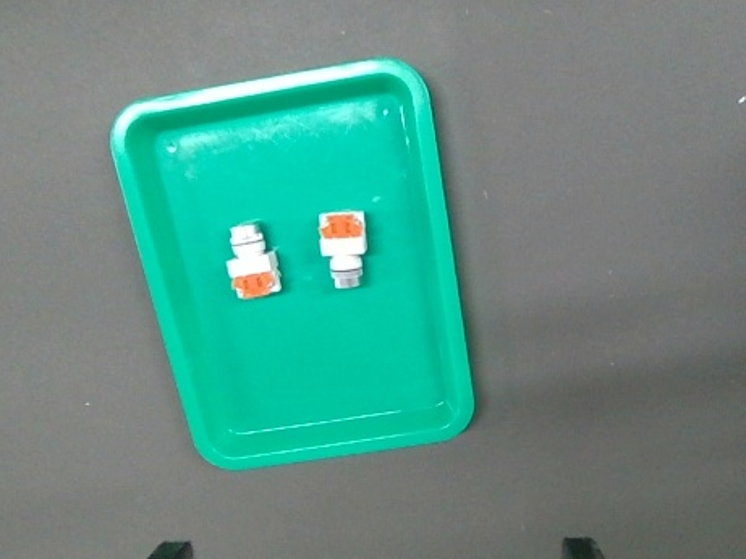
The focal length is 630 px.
The green tray is approximately 26.2 centimetres in width.
The green tray has a depth from the camera of 59.1 centimetres.
